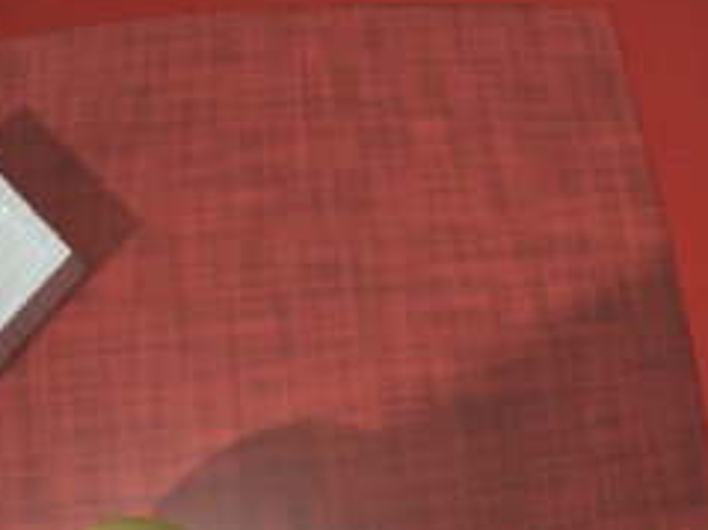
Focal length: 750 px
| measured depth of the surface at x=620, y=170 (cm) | 28 |
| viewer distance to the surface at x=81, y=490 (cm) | 23 |
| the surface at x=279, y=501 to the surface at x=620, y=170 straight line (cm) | 18 |
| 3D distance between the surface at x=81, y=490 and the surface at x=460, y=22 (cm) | 23 |
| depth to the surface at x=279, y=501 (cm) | 24 |
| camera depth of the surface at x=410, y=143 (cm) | 28 |
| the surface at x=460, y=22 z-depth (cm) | 30 |
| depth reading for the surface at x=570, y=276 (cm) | 27 |
